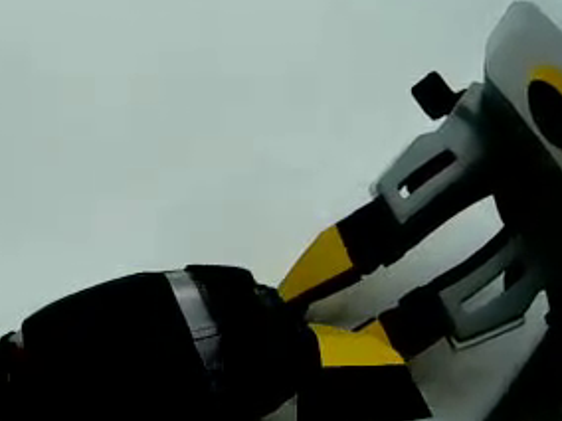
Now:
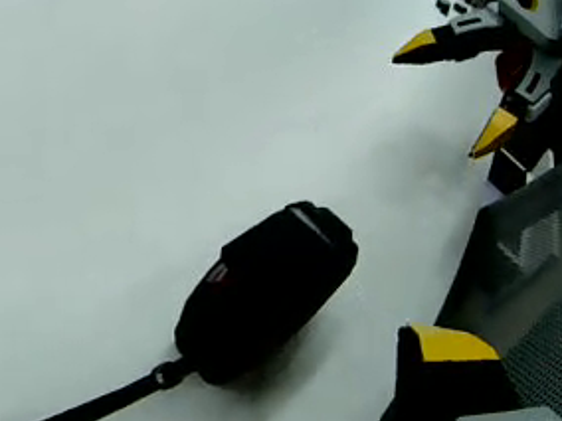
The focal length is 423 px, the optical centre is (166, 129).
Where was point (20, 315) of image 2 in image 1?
out of view
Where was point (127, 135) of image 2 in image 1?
[113, 113]
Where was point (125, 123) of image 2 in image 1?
[118, 99]
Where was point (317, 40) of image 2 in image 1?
[412, 48]
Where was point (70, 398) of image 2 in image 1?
out of view
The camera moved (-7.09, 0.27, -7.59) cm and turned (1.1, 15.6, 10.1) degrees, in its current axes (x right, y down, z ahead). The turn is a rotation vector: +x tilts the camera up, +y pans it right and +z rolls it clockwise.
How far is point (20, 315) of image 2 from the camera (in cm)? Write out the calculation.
Match in image 1: out of view, so can't triangulate
Depth by eye: about 18.9 cm
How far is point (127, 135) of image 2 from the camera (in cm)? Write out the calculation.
Match in image 1: (113, 113)
Lens distortion: small
Corrected for the turn = (113, 113) rotated by (-1.1, -15.6, -10.1) degrees = (-12, 141)
Parallax in x = -12 - 127 = -139 px
Pixels from centre = -12 - 166 = -178 px
Depth = (focal length * move right - pixels from centre * move ahead) / parallax = (423 * (-7.09) - (-178) * (-7.59)) / (-139) = (-2999.07 - 1351.02) / (-139) = -4350.09 / (-139) = 31.3 cm
